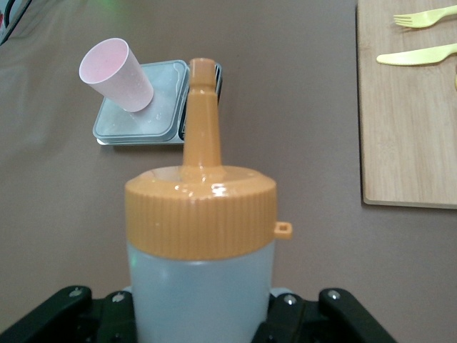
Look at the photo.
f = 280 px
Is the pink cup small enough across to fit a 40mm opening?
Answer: No
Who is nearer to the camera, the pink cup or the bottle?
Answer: The bottle
